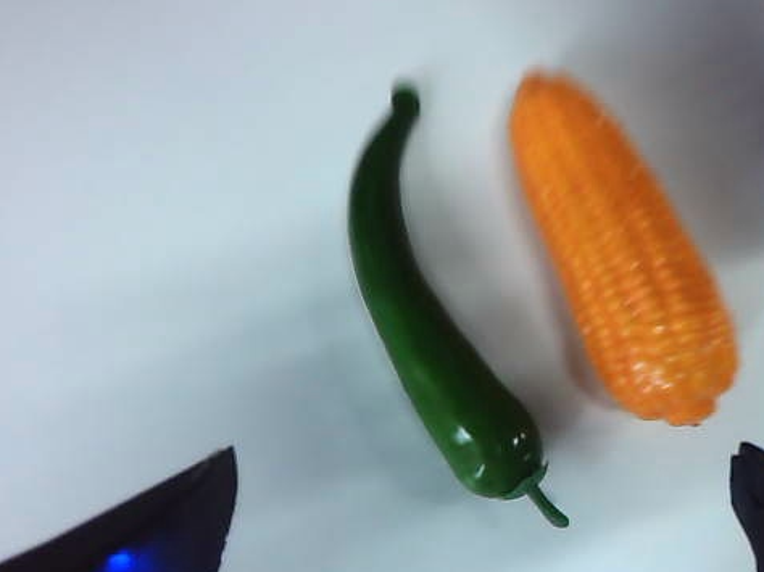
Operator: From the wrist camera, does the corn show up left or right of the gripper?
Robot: Right.
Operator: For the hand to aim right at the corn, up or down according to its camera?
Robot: Up.
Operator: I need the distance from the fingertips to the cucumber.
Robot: 0.111m.
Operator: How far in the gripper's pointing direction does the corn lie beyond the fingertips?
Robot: 0.102m.
